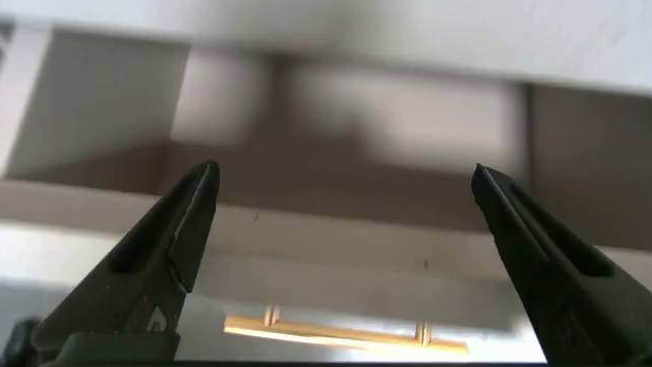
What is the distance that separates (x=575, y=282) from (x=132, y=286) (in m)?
0.094

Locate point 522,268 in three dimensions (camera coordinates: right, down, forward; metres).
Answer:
(0.054, 0.023, 0.091)

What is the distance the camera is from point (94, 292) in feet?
0.216

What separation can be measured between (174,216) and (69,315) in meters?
0.032

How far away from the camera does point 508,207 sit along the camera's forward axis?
9.8 centimetres

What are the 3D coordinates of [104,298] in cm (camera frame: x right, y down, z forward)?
(-4.3, 2.2, 6.5)

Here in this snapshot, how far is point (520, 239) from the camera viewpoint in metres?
0.092

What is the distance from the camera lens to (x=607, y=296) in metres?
0.069

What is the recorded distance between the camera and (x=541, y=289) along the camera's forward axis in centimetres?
8.4

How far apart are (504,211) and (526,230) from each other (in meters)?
0.011

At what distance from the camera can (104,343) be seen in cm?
5.6

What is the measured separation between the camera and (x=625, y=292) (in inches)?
2.77

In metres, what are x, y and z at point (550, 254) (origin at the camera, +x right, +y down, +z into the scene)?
(0.054, 0.017, 0.081)

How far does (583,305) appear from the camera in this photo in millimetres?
71

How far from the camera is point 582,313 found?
0.234 ft
